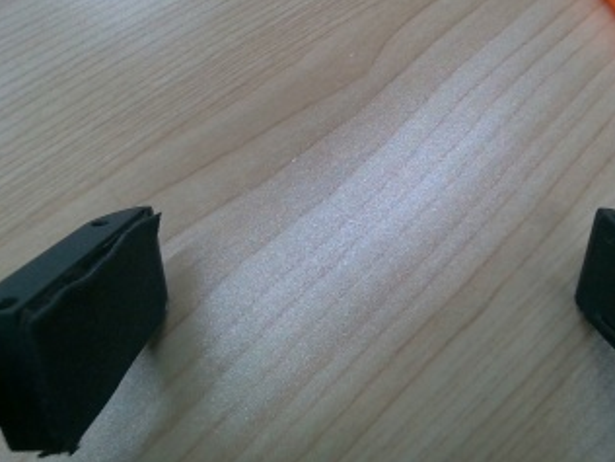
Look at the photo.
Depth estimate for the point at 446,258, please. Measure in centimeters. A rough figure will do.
10
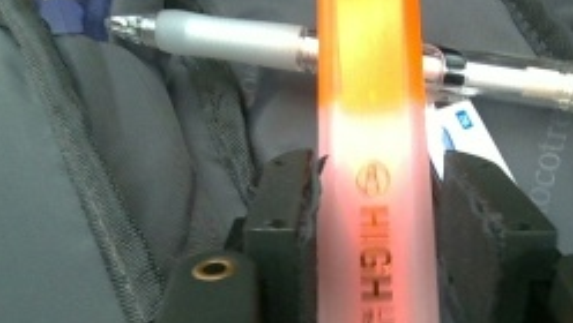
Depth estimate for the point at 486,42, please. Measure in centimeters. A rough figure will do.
14
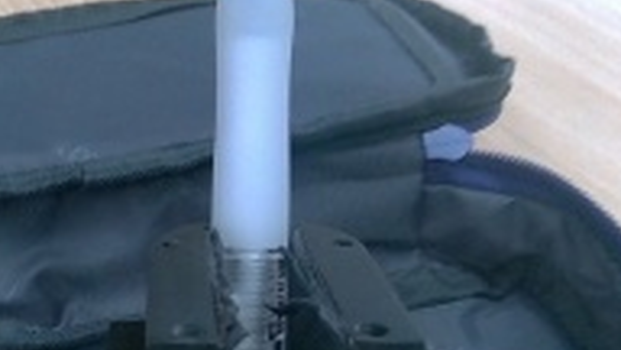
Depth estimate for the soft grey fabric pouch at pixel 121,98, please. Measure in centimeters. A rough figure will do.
20
